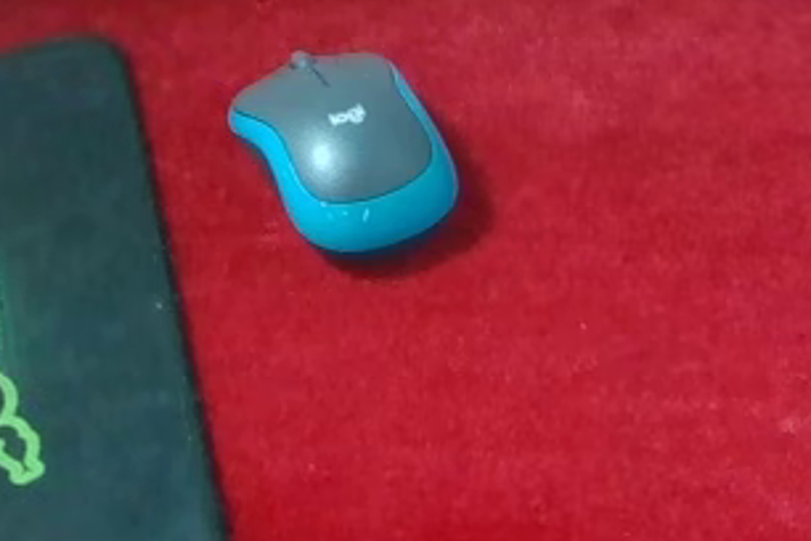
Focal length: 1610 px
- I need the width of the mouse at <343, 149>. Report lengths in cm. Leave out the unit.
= 4.9
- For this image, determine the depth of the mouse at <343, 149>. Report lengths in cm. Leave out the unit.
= 45.2
